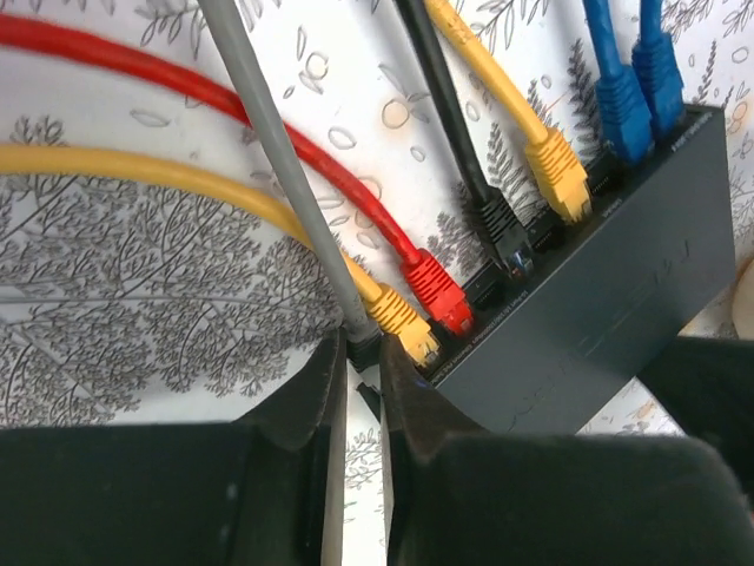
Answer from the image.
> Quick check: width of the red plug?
The red plug has a width of 0.5 in.
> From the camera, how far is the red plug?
The distance from the camera to the red plug is 5.9 in.
